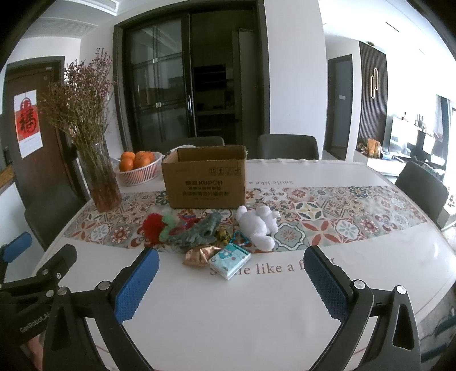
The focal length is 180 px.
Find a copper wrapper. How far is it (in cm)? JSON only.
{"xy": [197, 256], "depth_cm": 33.8}
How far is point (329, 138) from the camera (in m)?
3.199
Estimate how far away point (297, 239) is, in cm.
39.6
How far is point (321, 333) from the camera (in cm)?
19.9
